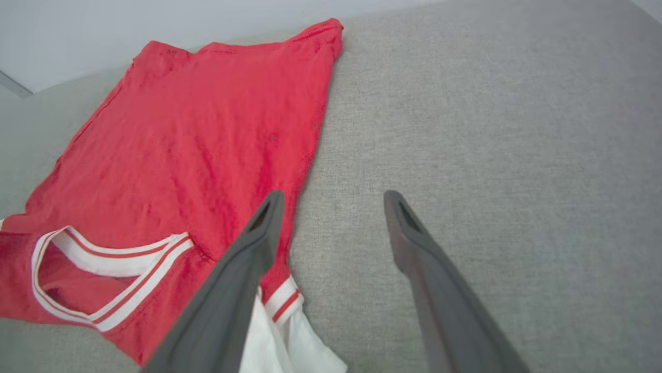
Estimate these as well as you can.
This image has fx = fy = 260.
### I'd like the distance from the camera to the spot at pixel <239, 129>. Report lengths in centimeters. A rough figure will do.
About 25 centimeters

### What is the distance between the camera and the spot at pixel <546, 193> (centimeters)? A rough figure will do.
About 17 centimeters

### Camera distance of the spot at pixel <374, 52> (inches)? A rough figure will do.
About 11 inches

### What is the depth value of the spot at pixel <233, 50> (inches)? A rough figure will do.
About 14 inches

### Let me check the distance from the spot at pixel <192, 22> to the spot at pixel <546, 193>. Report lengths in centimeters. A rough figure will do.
About 66 centimeters

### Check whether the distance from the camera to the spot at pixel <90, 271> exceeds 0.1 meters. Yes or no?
Yes

